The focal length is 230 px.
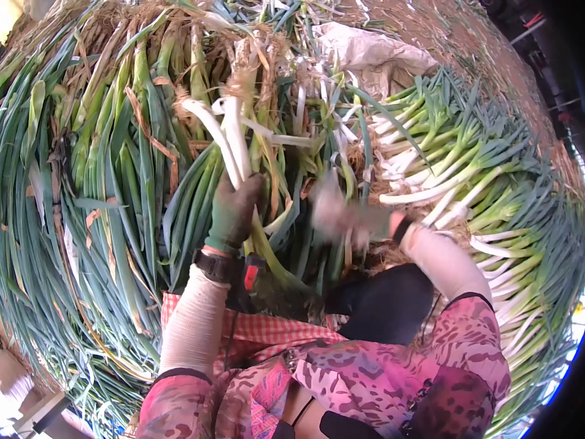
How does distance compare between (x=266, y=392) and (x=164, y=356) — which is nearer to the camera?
(x=266, y=392)

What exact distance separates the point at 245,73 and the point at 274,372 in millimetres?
555

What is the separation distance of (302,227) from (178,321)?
0.413m

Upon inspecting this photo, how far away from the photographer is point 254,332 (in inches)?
14.31

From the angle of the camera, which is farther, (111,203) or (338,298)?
(338,298)

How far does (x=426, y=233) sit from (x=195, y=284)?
385 mm

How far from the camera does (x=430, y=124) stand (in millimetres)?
680

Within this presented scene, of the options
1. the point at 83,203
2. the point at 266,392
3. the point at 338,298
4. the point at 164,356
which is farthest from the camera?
the point at 338,298

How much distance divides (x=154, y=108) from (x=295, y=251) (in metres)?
0.492

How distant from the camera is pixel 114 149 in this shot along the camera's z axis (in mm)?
302

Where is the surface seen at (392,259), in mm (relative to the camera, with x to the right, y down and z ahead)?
(296, 118, 607)

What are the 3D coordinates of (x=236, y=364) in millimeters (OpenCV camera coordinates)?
(-92, 269, 342)

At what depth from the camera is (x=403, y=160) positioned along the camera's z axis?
2.205ft

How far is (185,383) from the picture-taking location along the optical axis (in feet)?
0.645

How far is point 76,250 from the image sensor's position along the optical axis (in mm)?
314

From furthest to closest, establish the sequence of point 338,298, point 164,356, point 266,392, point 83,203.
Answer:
1. point 338,298
2. point 83,203
3. point 164,356
4. point 266,392

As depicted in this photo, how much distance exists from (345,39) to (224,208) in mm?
968

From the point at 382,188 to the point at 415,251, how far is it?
32.6 cm

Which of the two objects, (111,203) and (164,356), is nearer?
(164,356)

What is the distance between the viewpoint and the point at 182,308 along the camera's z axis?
0.883 ft

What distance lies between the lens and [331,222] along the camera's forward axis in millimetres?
494

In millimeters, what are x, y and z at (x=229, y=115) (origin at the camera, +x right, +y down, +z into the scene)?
(-99, -171, 329)

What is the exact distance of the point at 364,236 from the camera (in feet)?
1.579
